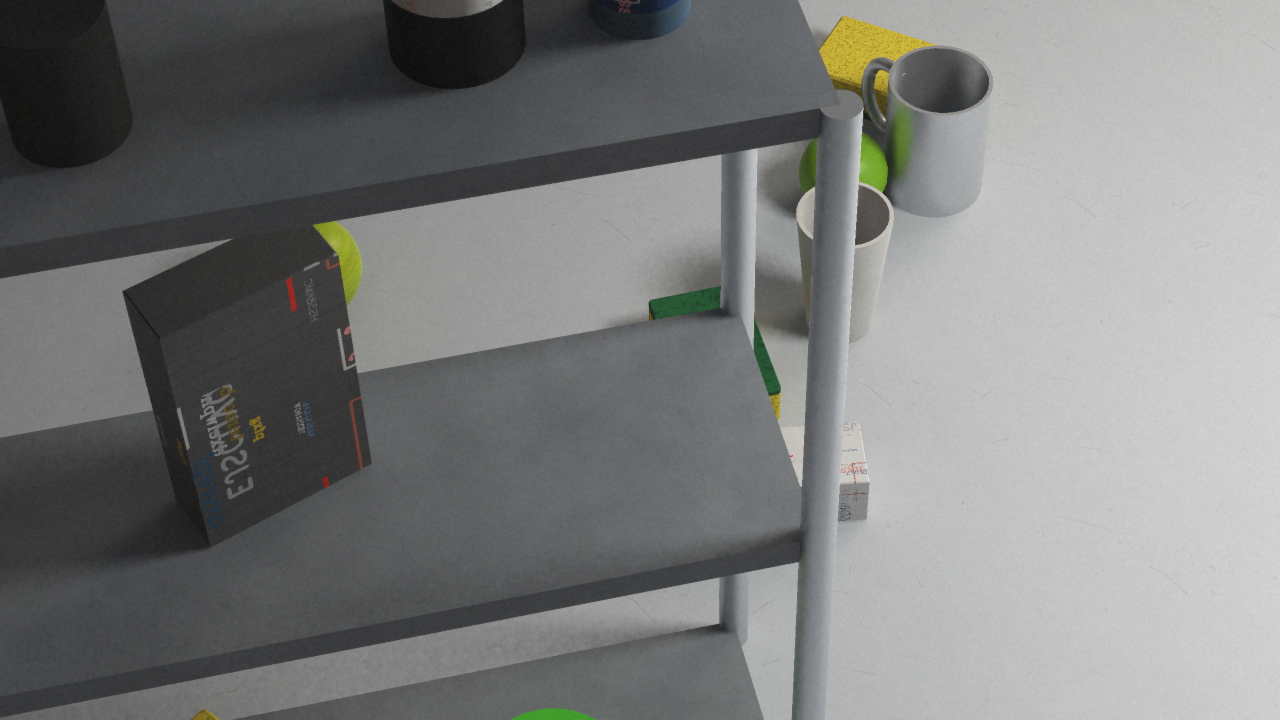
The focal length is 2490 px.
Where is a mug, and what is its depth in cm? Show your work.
Position in the image: (927, 141)
Endpoints: (927, 46), (927, 216)
Size in pixels = 216 − 46 = 170 px
Real size ≈ 12.7 cm
Depth = focal length × real size ÷ size in pixels = 2490 × 12.7 ÷ 170 = 186.0 cm
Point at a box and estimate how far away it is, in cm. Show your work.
Position in the image: (251, 377)
Endpoints: (153, 410), (354, 358)
Size in pixels = √((354 − 153)² + (410 − 358)²) = 208 px
Real size ≈ 10.3 cm
Depth = focal length × real size ÷ size in pixels = 2490 × 10.3 ÷ 208 = 123.3 cm
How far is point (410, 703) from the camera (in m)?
1.583
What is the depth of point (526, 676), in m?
1.595
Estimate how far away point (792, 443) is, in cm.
168.7
